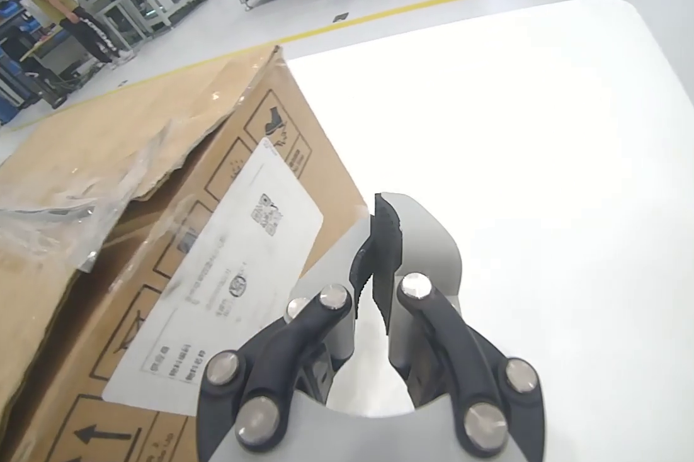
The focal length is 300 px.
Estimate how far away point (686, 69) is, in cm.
99.8
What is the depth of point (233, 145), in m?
0.14
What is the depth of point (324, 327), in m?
0.08
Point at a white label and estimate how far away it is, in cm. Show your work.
Location: (234, 282)
Endpoints: (156, 410), (298, 181)
Apparent size = sqrt((298 - 156)**2 + (410 - 181)**2) = 269 px
Real size ~ 12.3 cm
Distance from the camera = focal length * real size / apparent size = 300 * 12.3 / 269 = 13.7 cm
